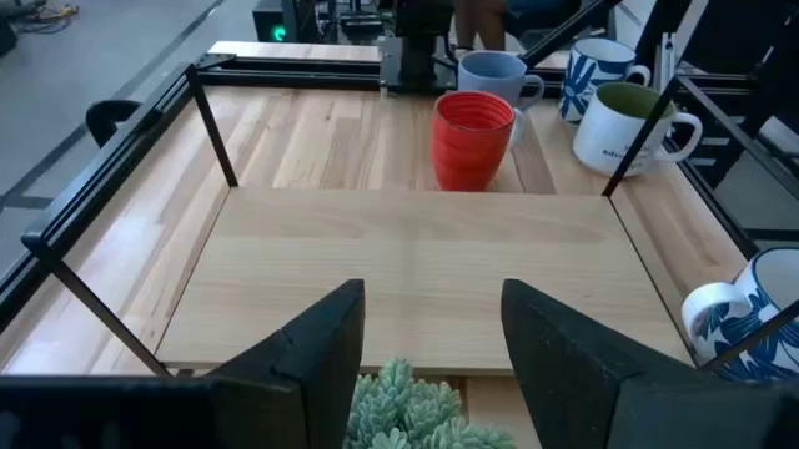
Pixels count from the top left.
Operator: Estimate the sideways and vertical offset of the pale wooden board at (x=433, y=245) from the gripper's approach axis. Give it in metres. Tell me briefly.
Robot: Shift 0.018 metres right and 0.088 metres down.
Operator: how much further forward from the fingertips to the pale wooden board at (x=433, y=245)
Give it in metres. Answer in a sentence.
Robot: Along the gripper's pointing direction, the pale wooden board at (x=433, y=245) lies ahead of the fingertips by 0.252 metres.
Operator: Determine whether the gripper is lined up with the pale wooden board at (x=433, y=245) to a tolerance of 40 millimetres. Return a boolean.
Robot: false
